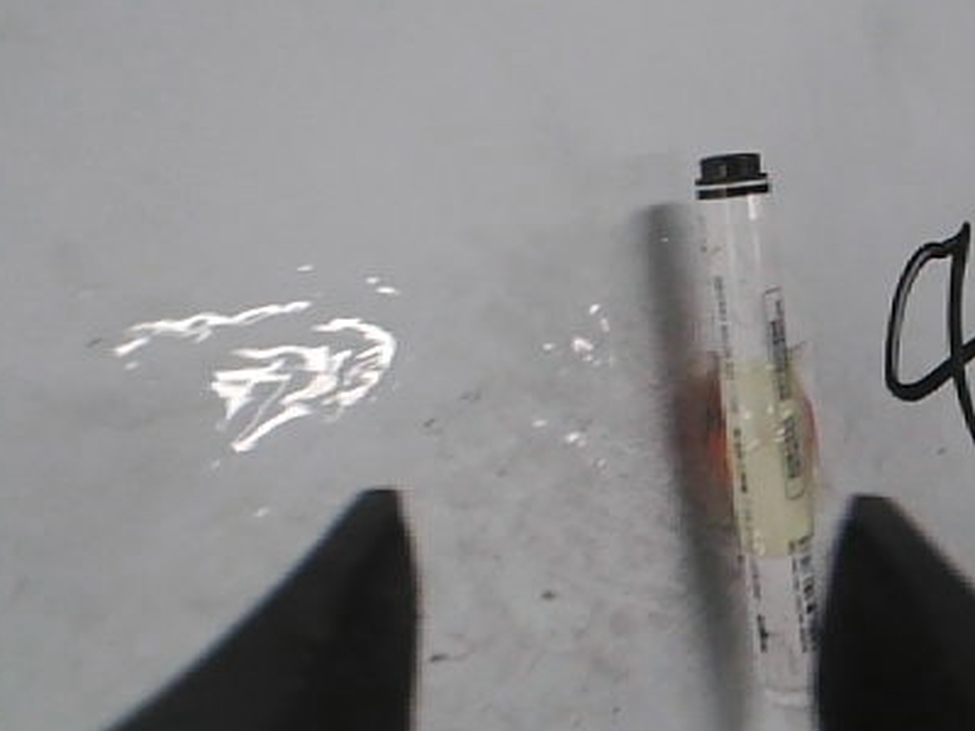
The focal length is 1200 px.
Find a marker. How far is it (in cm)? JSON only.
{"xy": [766, 427], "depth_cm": 25.1}
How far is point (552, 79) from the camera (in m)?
0.253
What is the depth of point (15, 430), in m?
0.195
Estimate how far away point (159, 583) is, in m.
0.207
